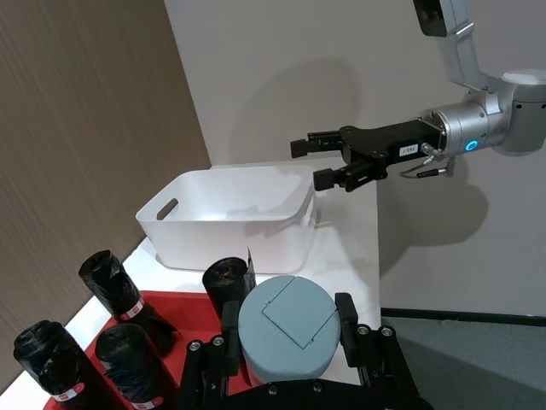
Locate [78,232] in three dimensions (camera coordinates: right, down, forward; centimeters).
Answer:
(-34.2, 5.5, 58.1)

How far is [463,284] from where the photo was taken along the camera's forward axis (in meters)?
1.127

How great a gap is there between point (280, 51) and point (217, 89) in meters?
0.205

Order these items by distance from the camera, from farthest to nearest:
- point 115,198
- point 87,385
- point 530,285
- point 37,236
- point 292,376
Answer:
point 530,285 → point 115,198 → point 37,236 → point 87,385 → point 292,376

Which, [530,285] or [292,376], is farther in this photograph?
[530,285]

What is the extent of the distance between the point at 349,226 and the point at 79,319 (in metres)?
0.506

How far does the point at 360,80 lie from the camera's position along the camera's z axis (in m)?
0.863

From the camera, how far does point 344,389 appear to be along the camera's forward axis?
0.417 ft

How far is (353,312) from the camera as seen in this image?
166 millimetres

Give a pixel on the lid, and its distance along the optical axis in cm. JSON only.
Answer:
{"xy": [286, 329], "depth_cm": 16.2}

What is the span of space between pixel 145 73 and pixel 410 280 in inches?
40.68

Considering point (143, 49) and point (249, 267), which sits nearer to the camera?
point (249, 267)

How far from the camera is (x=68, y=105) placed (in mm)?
571

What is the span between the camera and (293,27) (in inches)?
32.77

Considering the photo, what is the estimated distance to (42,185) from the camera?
520 mm

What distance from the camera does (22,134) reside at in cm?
49.4

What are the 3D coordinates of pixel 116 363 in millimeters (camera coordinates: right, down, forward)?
(-127, 130, 268)
